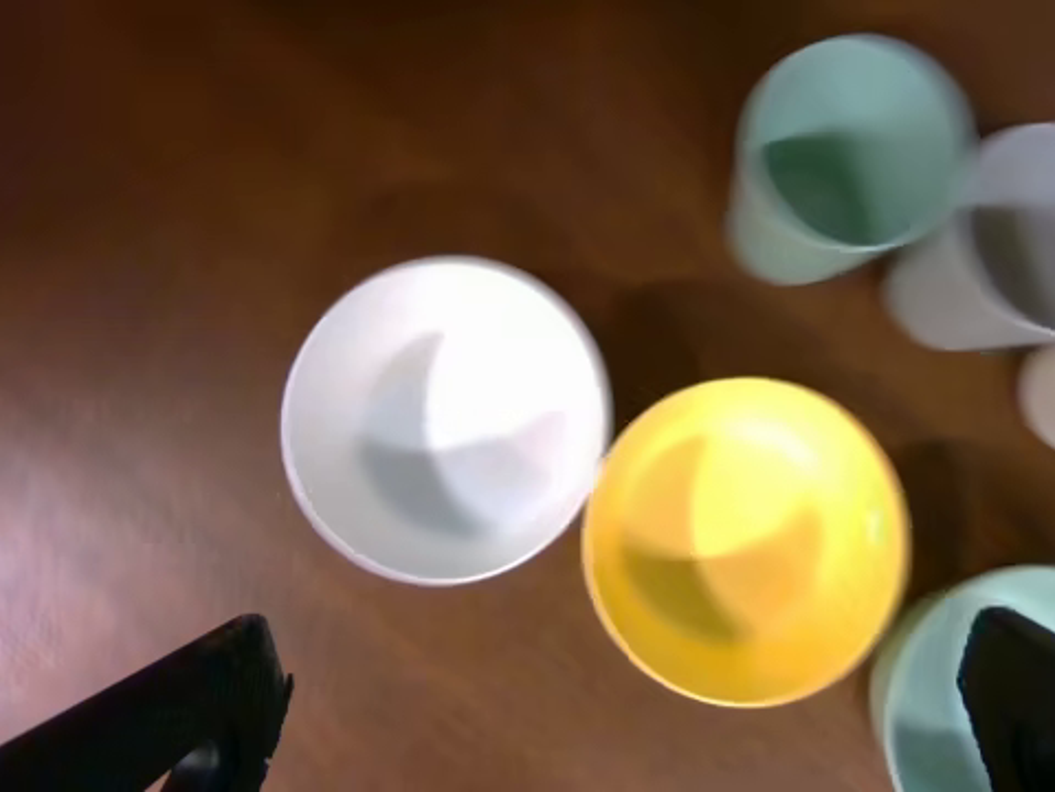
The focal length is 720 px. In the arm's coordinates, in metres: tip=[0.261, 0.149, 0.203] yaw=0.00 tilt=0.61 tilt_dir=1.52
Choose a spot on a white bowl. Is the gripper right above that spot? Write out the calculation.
White bowl: pixel (445, 399)
Spot straight below the gripper: (607, 554)
Error right in the image ≈ -0.071 m
Error up in the image ≈ 0.064 m
Image right, in the arm's axes = (cos(yaw), sin(yaw)) = (cos(0.00), sin(0.00)) = (1.000, 0.000)
Image up, in the arm's axes = (-sin(yaw), cos(yaw)) = (0.000, 1.000)
Move = error right · image right + error up · image up = -0.071 · (1.000, 0.000) + 0.064 · (0.000, 1.000) = (-0.071, 0.064) m
Target = tip + move = (0.261, 0.149) + (-0.071, 0.064) = (0.190, 0.213) m
Length of the move = √((-0.071)² + 0.064²) = 0.096 m
Lined up (within 0.02 m)? 0.096 ≥ 0.02, so no
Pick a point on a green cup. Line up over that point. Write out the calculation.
Green cup: pixel (856, 133)
Spot straight below the gripper: (607, 554)
Error right in the image ≈ 0.097 m
Error up in the image ≈ 0.170 m
Image right, in the arm's axes = (cos(yaw), sin(yaw)) = (cos(0.00), sin(0.00)) = (1.000, 0.000)
Image up, in the arm's axes = (-sin(yaw), cos(yaw)) = (0.000, 1.000)
Move = error right · image right + error up · image up = 0.097 · (1.000, 0.000) + 0.170 · (0.000, 1.000) = (0.097, 0.170) m
Target = tip + move = (0.261, 0.149) + (0.097, 0.170) = (0.358, 0.319) m
Length of the move = √(0.097² + 0.170²) = 0.196 m
Already lined up (within 0.02 m)? 0.196 ≥ 0.02, so no
